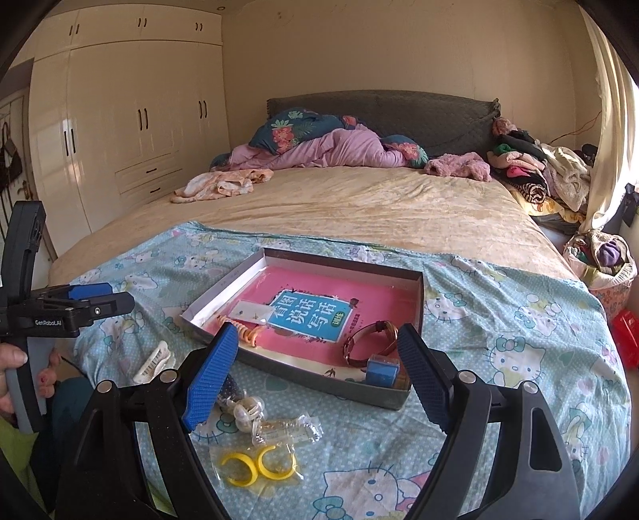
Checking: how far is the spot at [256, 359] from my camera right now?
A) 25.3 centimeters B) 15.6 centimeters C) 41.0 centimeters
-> A
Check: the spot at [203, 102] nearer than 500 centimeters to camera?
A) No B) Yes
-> B
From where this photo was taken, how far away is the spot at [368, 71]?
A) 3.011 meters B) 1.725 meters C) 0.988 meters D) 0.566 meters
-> B
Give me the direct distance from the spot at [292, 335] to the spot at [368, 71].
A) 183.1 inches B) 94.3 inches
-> B
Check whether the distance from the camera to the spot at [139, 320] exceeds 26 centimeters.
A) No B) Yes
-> B
